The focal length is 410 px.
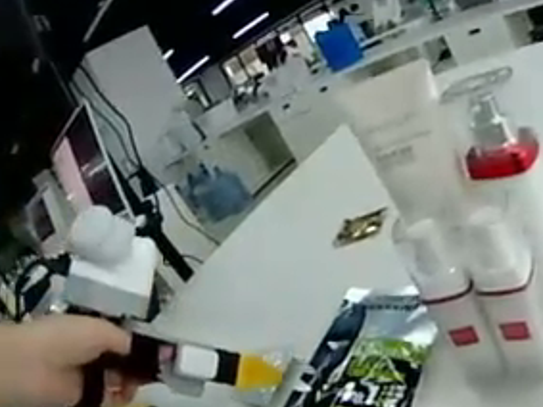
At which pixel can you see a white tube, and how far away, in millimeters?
[394, 125], 208 millimeters

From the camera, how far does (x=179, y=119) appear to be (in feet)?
13.82

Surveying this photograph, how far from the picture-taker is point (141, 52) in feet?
14.46

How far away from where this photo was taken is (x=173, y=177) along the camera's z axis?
170.40 inches

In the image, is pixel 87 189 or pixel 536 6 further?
pixel 536 6

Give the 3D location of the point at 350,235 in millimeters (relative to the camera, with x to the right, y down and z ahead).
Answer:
(98, 39, 494)

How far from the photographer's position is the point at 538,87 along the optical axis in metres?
0.57

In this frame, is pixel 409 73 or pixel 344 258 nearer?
pixel 409 73

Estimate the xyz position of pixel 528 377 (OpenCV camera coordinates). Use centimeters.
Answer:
(14.4, 10.2, 18.2)

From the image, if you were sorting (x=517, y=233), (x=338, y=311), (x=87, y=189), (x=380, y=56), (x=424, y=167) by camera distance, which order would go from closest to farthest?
(x=517, y=233), (x=424, y=167), (x=338, y=311), (x=87, y=189), (x=380, y=56)

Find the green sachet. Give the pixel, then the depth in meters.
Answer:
(361, 375), 0.273 meters

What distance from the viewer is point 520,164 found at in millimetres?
169

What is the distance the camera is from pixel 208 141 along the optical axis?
382.9 cm

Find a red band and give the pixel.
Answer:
[501, 164]

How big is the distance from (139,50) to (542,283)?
4940mm

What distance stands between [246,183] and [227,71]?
7.652ft

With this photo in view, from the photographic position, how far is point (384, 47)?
2860 mm

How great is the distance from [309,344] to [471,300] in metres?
0.20

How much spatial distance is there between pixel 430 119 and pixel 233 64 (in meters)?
5.65

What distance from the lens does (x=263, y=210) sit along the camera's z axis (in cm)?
81.0
